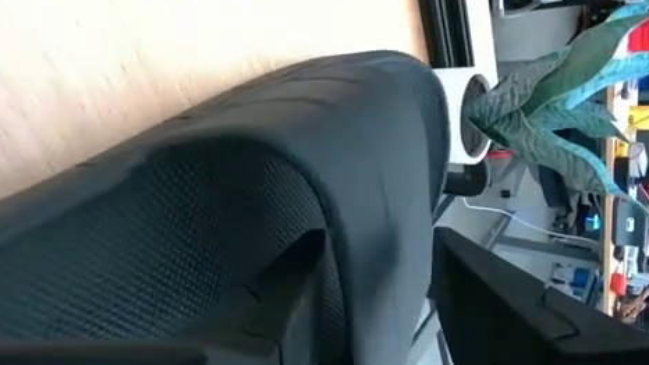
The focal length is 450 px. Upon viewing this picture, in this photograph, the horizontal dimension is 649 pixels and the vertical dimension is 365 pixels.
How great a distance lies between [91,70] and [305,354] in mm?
223

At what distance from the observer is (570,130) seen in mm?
381

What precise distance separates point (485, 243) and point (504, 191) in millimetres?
365

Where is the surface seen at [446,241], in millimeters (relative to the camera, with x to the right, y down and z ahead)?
(27, 13, 98)

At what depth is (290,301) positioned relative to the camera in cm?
6.9

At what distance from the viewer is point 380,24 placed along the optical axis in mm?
437

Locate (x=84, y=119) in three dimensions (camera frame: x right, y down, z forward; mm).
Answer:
(-128, -34, 240)

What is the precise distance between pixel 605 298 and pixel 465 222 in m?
0.780

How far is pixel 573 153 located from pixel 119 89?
1.045ft

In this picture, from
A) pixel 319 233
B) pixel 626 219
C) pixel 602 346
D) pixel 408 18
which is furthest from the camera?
pixel 626 219

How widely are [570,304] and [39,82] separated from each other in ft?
0.807

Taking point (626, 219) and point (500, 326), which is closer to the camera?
point (500, 326)

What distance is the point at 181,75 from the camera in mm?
281

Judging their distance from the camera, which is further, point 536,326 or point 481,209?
point 481,209

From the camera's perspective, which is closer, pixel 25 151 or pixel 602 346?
pixel 602 346

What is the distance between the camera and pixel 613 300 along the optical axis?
2.291 m

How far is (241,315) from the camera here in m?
0.065

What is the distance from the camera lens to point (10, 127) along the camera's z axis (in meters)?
0.216

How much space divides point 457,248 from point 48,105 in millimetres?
221

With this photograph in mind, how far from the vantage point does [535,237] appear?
120.55 inches

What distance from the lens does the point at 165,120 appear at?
27.6 centimetres

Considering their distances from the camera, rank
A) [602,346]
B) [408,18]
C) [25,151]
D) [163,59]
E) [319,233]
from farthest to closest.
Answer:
[408,18], [163,59], [25,151], [319,233], [602,346]

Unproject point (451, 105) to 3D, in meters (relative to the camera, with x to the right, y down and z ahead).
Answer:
(0.116, -0.070, 0.405)
